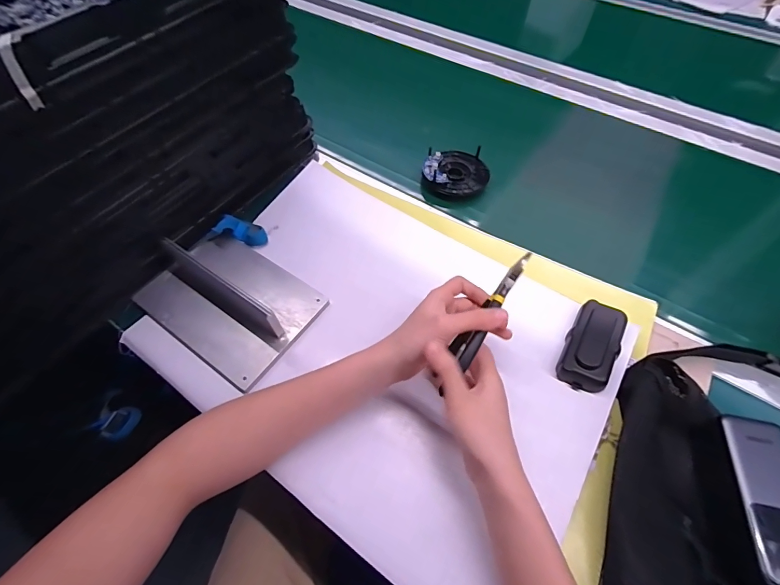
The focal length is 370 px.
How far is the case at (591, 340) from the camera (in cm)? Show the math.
Edge pixels: (608, 306), (575, 389)
Physical span ≈ 10.0 cm
Span in the image = sqrt((608 - 575)^2 + (389 - 306)^2) = 89 px
Distance from the camera = focal length * physical span / span in the image = 370 * 10.0 / 89 = 41.6 cm
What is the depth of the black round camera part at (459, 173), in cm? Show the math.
Edge pixels: (421, 173), (489, 173)
Physical span ≈ 10.8 cm
Span in the image = 489 - 421 = 68 px
Distance from the camera = focal length * physical span / span in the image = 370 * 10.8 / 68 = 58.8 cm
